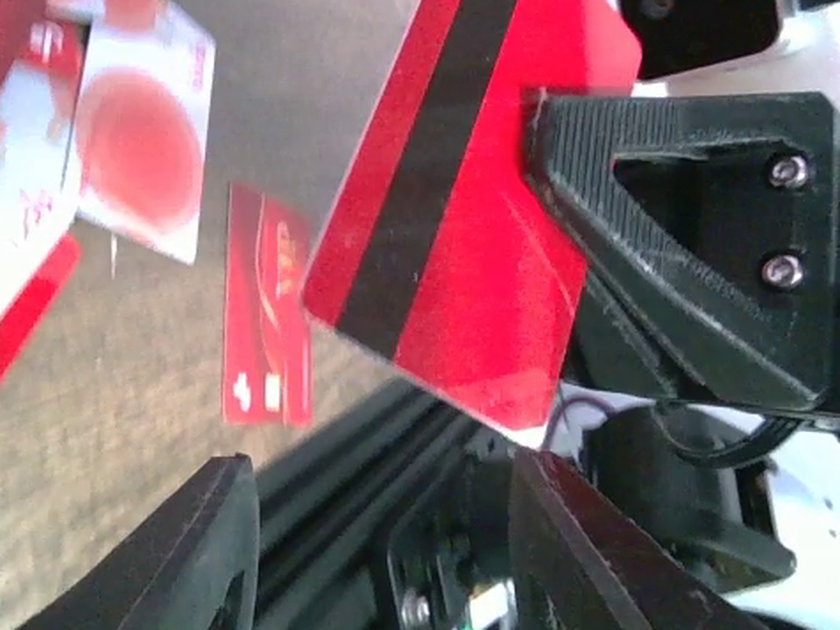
<question>Distance of the red credit card at (441,264) from the lens (cm)? No need to be exact. Tell me briefly.</question>
<answer>Roughly 10 centimeters.</answer>
<question>Relative to the gripper's current aim, how far over and up or down is the red credit card at (441,264) (cm)? No need to be exact. Tell me briefly.</question>
<answer>1 centimeter right and 3 centimeters up, roughly.</answer>
